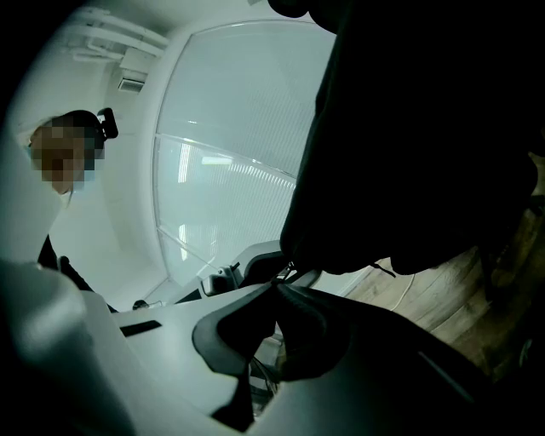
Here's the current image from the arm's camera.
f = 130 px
Comparing the spot at pixel column 178, row 135 with the spot at pixel column 274, row 247, the nearer to the camera is the spot at pixel column 274, row 247.
From the viewpoint of this photo, the spot at pixel column 226, row 121 is 82cm away.
Looking through the camera, the spot at pixel column 161, row 290 is about 183cm away.
Measured from the camera, the spot at pixel column 210, row 121 is 85cm away.
The distance from the camera to the spot at pixel column 169, row 240 is 157cm.
In camera coordinates, the spot at pixel column 258, row 193 has a depth of 95cm.
